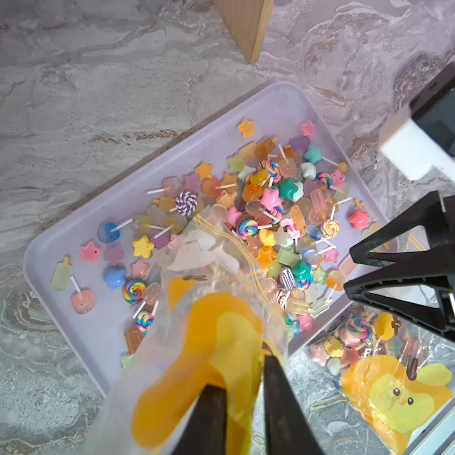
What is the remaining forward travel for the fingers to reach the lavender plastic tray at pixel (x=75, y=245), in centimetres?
18.2 cm forward.
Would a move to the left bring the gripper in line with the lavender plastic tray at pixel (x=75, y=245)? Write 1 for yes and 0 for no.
1
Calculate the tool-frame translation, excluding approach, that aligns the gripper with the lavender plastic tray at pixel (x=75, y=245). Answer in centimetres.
19.1 cm left and 6.1 cm down.
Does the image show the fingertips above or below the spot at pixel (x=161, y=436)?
Above.
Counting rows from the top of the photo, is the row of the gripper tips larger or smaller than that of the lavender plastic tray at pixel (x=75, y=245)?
Larger.
